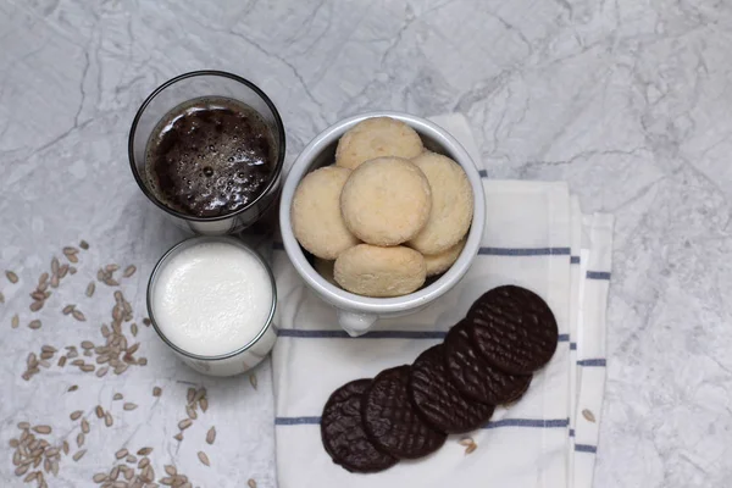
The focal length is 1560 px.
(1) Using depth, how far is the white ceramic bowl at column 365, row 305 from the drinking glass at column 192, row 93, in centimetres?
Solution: roughly 18.1 cm
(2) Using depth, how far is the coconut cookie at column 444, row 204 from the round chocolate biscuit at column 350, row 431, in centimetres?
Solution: roughly 16.8 cm
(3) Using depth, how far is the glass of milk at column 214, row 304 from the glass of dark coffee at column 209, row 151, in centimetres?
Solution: roughly 9.4 cm
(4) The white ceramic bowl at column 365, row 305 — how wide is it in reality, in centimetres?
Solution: About 13.1 cm across.
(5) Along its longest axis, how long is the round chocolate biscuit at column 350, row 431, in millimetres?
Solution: 54 mm or so.
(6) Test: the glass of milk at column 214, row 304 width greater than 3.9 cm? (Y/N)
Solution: Y
